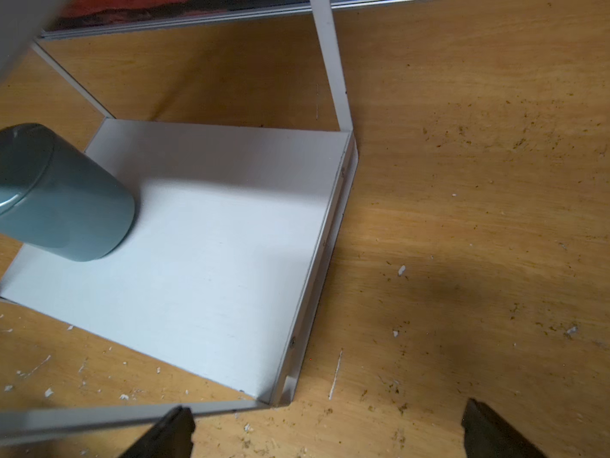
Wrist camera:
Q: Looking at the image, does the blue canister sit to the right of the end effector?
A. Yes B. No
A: B.
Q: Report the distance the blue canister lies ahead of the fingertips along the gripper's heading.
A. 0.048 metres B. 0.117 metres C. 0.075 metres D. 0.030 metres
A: B.
